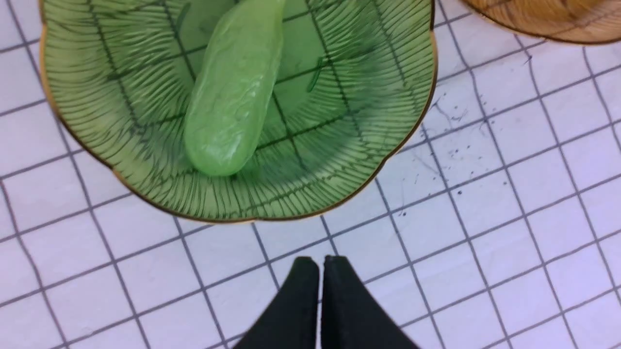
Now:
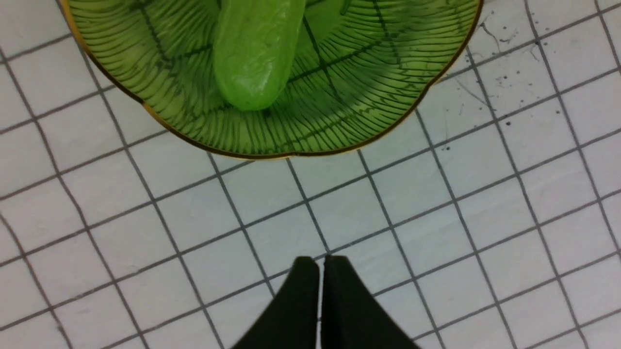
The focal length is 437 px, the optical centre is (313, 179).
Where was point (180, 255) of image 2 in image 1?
[137, 316]
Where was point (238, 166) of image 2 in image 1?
[202, 228]
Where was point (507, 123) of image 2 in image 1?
[459, 192]
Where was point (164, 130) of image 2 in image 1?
[130, 192]
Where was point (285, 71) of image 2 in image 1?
[253, 140]
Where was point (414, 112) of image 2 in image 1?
[374, 180]
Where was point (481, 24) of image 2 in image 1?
[434, 104]
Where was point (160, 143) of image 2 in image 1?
[125, 204]
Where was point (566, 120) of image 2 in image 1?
[512, 191]
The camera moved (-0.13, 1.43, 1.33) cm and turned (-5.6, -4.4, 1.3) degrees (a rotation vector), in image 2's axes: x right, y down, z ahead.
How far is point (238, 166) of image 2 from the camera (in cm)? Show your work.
In image 1: (202, 228)
Lens distortion: small
With the camera's turn undone = (202, 228) rotated by (5.6, 4.4, -1.3) degrees = (238, 187)
Shift in y = 187 - 166 = 21 px
Pixels from centre = 187 - 179 = 8 px
Depth = (focal length * move down - pixels from centre * move ahead) / shift = (437 * 1.43 - 8 * 1.33) / 21 = (624.91 - 10.64) / 21 = 614.27 / 21 = 29.3 cm
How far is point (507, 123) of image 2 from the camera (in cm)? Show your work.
In image 1: (459, 192)
Lens distortion: small
With the camera's turn undone = (459, 192) rotated by (5.6, 4.4, -1.3) degrees = (498, 145)
Shift in y = 145 - 123 = 22 px
Pixels from centre = 145 - 179 = -34 px
Depth = (focal length * move down - pixels from centre * move ahead) / shift = (437 * 1.43 - (-34) * 1.33) / 22 = (624.91 - (-45.22)) / 22 = 670.13 / 22 = 30.5 cm
